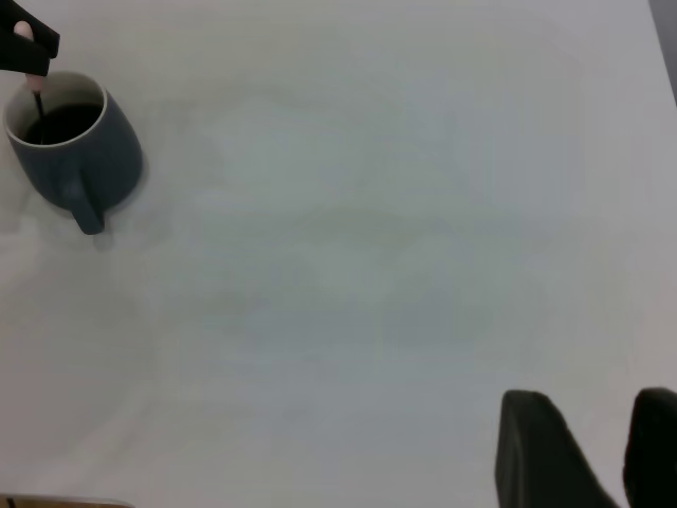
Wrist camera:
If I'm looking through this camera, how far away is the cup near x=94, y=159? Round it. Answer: Somewhere near 52 centimetres.
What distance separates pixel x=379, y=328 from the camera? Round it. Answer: The camera is 51 centimetres from pixel x=379, y=328.
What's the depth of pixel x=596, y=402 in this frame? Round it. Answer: I'd estimate 48 centimetres.
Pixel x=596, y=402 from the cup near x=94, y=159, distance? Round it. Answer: approx 43 centimetres
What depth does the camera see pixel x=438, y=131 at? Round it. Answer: Estimated at 61 centimetres.
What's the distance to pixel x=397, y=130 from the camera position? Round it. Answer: Its depth is about 61 centimetres.
